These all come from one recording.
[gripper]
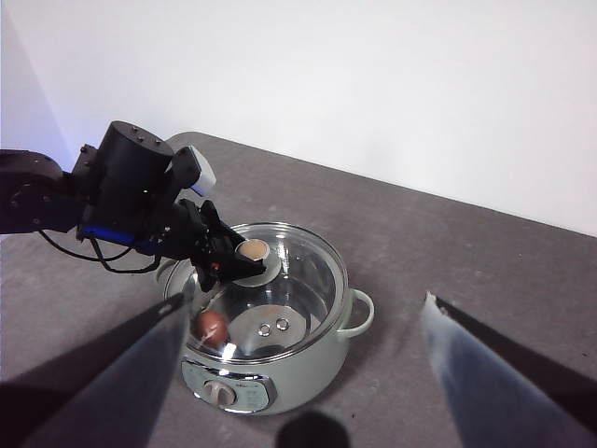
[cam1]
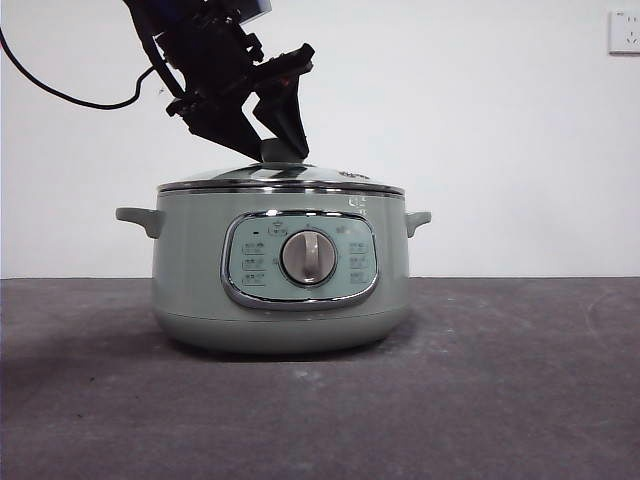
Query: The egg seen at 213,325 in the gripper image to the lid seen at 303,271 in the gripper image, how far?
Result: Estimated: 149 mm.
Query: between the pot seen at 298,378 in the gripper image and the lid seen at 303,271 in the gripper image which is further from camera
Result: The farther one is the lid.
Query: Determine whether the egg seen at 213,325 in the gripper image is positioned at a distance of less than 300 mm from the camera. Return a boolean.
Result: false
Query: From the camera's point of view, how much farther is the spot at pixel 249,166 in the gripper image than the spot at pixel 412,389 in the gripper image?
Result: The spot at pixel 249,166 in the gripper image sits 452 mm further back.
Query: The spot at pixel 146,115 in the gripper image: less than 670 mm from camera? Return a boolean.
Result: false
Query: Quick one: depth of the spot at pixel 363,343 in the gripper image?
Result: Depth: 631 mm.
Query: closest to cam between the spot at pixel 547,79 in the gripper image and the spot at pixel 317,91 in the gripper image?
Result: The closer one is the spot at pixel 547,79 in the gripper image.
